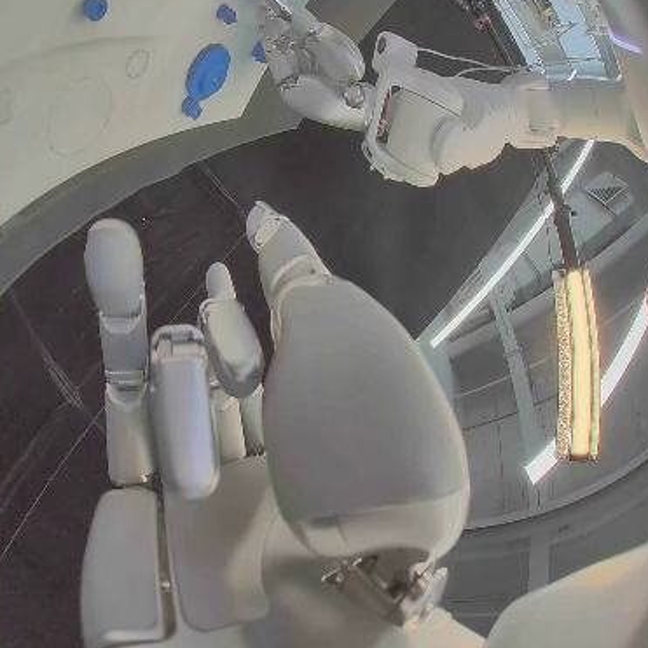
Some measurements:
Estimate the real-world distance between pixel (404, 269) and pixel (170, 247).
103.6 centimetres
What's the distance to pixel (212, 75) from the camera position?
18.5 centimetres
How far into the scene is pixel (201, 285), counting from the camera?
73.9 centimetres
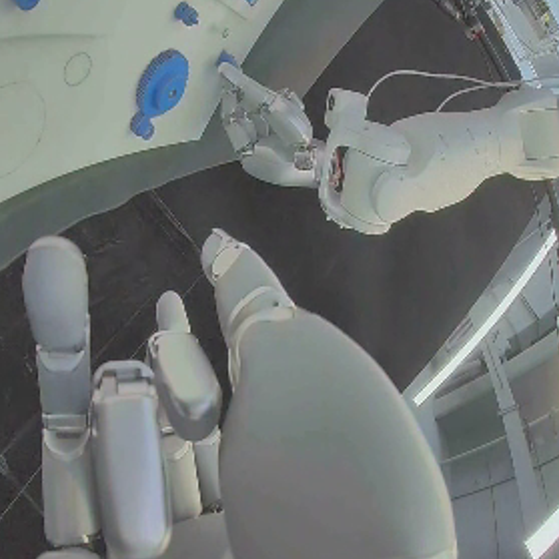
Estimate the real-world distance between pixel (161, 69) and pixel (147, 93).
2.3 centimetres
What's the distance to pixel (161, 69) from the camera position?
21.6 centimetres
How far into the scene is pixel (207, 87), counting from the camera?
32.5 centimetres
